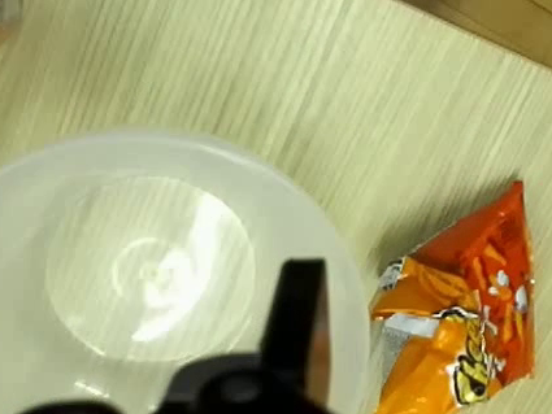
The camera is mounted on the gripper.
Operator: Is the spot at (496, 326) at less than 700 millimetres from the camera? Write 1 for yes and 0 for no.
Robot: 1
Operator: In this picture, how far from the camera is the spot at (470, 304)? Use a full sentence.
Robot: The spot at (470, 304) lies at roughly 461 millimetres from the camera.
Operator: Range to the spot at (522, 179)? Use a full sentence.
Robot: The depth at the spot at (522, 179) is 493 millimetres.
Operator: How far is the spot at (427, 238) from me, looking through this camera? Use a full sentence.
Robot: In this image, the depth of the spot at (427, 238) is roughly 510 millimetres.
